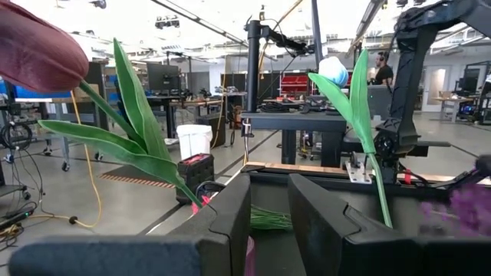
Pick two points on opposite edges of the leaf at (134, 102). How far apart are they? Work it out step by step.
Real size ~ 1.4 cm
Edge pixels: (125, 107), (145, 98)
Size in the image = sqrt((145 - 125)**2 + (107 - 98)**2) = 22 px
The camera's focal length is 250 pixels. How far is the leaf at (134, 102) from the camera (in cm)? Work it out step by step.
Distance from the camera = focal length * real size / size in the image = 250 * 1.4 / 22 = 15.9 cm
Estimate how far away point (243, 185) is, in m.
0.090
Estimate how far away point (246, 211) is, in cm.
8.2
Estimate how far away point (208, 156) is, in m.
2.618
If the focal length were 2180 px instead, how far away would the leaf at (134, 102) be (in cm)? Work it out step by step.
Distance from the camera = focal length * real size / size in the image = 2180 * 1.4 / 22 = 138.7 cm
